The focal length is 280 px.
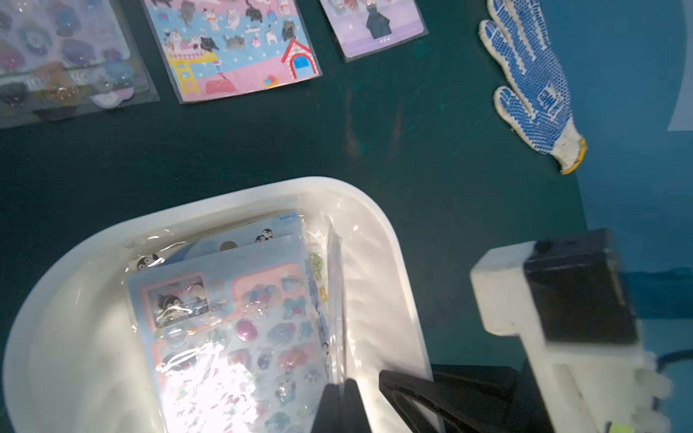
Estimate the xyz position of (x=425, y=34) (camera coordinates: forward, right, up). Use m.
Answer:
(0.273, 0.075, 0.160)

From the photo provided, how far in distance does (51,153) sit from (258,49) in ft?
0.423

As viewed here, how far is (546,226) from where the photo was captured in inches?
14.05

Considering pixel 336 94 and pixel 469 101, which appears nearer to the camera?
pixel 336 94

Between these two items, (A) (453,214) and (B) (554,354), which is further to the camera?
(A) (453,214)

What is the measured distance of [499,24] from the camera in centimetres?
32.6

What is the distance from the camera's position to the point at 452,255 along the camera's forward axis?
0.276 m

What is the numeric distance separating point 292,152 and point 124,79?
0.101 meters

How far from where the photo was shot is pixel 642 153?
0.375 m

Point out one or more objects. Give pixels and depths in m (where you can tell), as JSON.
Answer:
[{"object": "clear-sleeved sticker sheet", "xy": [336, 286]}, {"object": "box wall", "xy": [381, 259], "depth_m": 0.166}]

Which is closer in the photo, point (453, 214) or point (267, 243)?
point (267, 243)

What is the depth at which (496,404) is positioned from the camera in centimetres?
15.6

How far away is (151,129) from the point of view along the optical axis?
0.162 m

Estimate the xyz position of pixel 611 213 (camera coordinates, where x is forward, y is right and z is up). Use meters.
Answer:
(0.408, 0.371, 0.004)

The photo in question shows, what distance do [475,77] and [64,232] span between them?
1.161 ft

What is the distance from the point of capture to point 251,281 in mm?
155

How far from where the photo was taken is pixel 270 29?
19.8cm

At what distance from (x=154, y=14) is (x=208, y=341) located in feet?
0.586
